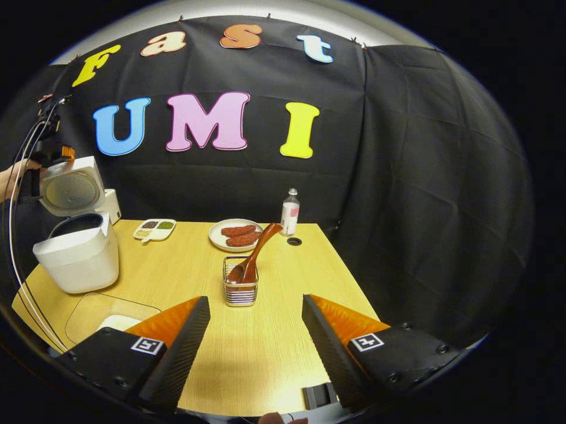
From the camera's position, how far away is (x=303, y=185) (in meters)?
0.898

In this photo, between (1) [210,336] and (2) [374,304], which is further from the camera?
(2) [374,304]

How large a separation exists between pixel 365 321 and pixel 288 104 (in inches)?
34.67

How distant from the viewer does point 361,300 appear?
43.1cm

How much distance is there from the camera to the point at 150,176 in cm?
69.0

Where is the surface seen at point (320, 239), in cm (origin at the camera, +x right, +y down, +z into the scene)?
(15.1, 12.4, 73.4)

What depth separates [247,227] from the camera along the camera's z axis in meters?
0.715

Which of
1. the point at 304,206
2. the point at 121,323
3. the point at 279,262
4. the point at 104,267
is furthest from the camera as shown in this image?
the point at 304,206

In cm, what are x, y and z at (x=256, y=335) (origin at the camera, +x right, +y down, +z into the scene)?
(-4.2, 28.3, 30.3)

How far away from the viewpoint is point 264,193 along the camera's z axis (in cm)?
86.4

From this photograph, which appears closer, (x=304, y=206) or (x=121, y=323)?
(x=121, y=323)

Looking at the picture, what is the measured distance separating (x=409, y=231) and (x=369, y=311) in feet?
1.499

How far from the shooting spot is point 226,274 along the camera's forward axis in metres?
0.381

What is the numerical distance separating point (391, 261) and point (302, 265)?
478 mm

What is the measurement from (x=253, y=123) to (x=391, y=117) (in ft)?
2.182

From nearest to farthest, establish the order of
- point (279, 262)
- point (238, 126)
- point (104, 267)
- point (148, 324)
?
point (148, 324)
point (104, 267)
point (279, 262)
point (238, 126)

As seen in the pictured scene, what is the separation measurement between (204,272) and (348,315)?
469mm

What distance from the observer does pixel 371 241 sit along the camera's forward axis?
0.846 m

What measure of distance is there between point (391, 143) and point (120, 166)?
4.188 feet

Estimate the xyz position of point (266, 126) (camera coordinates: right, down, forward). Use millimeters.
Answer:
(-57, -421, 739)

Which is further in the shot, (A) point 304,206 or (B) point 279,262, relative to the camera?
(A) point 304,206

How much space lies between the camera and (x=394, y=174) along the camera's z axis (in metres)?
0.738

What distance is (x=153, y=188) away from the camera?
716 mm
